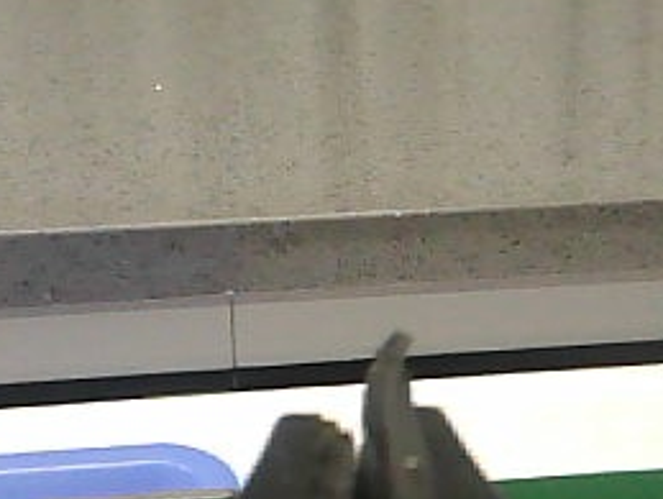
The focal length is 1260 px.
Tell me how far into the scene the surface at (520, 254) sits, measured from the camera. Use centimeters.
Approximately 59.8 centimeters
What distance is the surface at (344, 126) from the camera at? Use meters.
Approximately 0.677 meters
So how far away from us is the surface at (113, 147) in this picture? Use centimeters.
Approximately 66.2 centimeters
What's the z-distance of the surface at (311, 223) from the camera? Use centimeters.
Approximately 58.4 centimeters
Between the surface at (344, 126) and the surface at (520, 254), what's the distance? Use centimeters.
Approximately 13.4 centimeters
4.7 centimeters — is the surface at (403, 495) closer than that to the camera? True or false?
False
